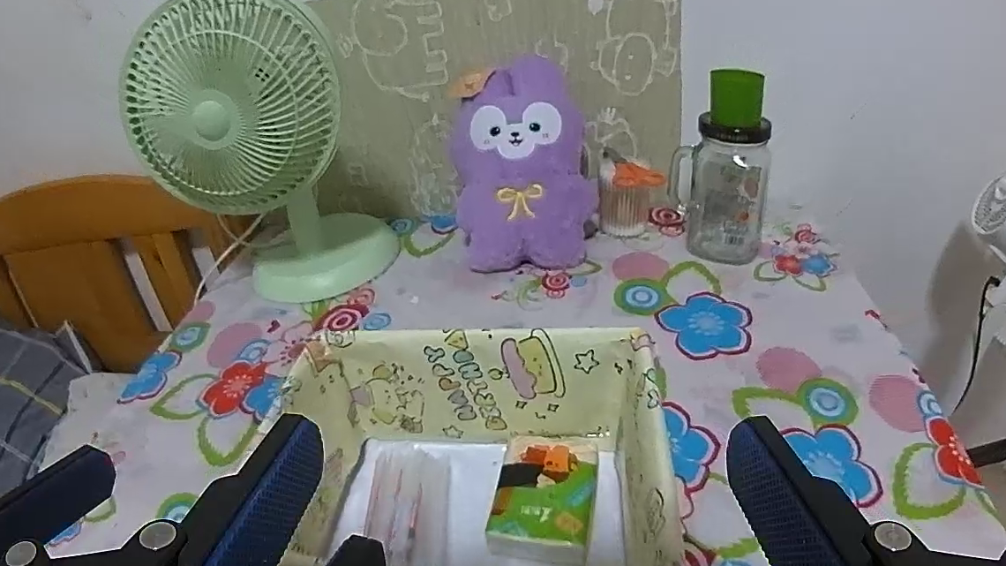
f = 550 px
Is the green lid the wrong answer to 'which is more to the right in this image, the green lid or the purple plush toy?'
no
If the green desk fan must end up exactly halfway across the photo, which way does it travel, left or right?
right
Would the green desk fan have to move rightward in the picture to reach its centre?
yes
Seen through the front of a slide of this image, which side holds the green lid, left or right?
right
